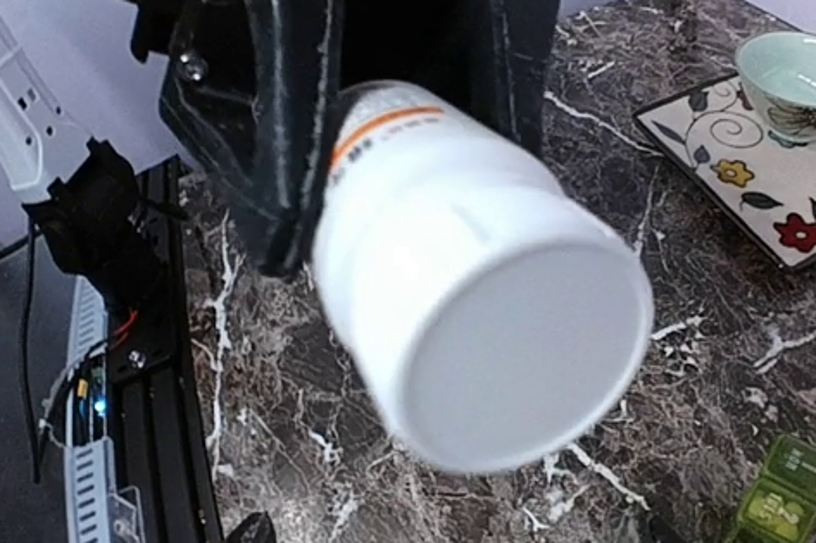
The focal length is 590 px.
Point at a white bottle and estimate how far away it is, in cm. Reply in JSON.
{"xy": [490, 311], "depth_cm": 5.0}
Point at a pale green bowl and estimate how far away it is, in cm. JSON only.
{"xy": [804, 83], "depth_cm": 43.6}
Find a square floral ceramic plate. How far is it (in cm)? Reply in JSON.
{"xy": [801, 199], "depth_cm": 39.6}
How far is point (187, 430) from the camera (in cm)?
38.3
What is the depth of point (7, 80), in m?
0.31
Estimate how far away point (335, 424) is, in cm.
36.5
